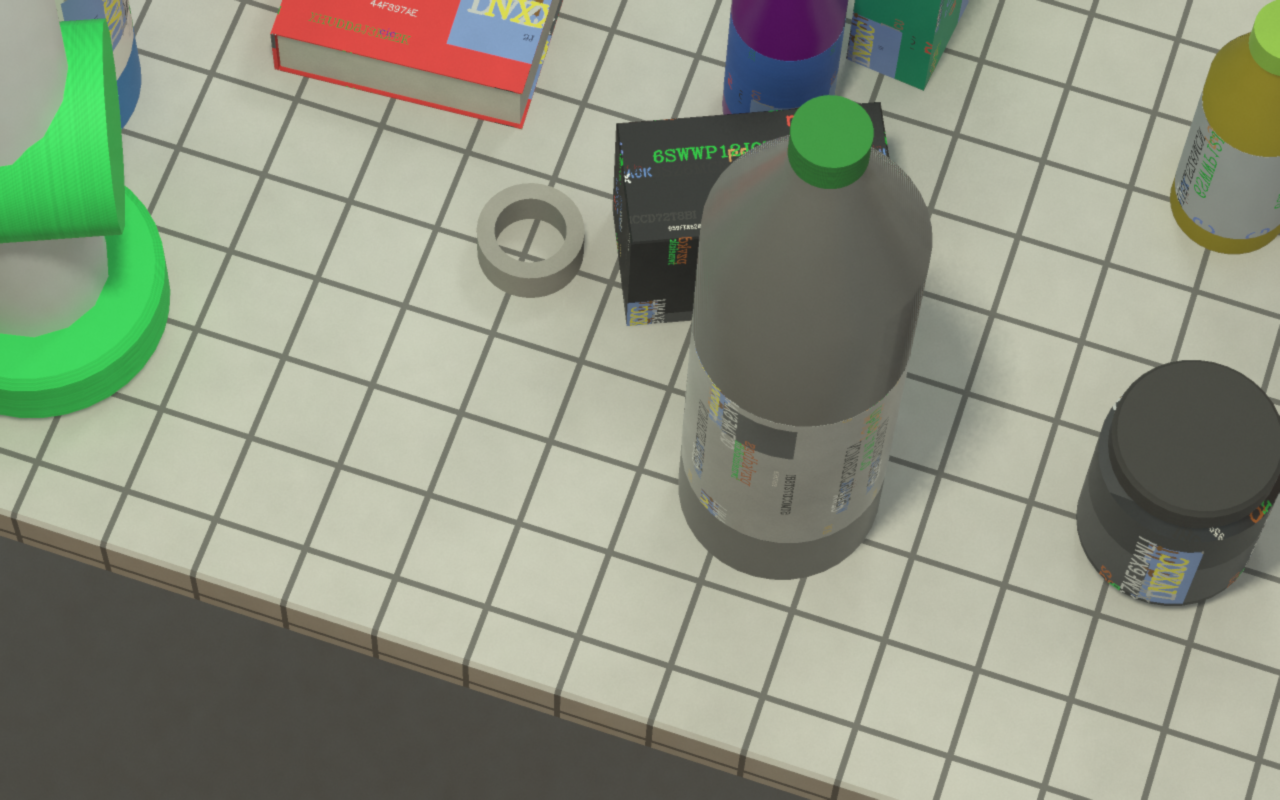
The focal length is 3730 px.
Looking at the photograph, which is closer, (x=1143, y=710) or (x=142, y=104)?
(x=1143, y=710)

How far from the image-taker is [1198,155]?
162.4 centimetres

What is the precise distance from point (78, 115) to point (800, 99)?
342mm

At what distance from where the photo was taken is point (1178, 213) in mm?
1674

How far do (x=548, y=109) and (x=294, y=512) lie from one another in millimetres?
229

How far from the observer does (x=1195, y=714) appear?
157.8 centimetres

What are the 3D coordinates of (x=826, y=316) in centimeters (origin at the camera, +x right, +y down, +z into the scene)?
(6.9, -3.1, 138.4)

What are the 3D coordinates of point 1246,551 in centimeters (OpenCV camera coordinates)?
(25.5, 6.4, 156.7)

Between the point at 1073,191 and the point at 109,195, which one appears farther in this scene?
the point at 1073,191

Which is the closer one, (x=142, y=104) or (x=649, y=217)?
(x=649, y=217)

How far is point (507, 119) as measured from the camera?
5.547 ft

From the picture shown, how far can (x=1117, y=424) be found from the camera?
153.0cm

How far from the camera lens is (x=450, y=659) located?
1.581 metres

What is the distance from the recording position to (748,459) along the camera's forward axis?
4.917ft

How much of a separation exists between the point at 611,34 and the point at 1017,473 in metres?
0.283

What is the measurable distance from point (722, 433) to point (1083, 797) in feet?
0.742

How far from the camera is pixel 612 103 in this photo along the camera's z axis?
5.573 ft
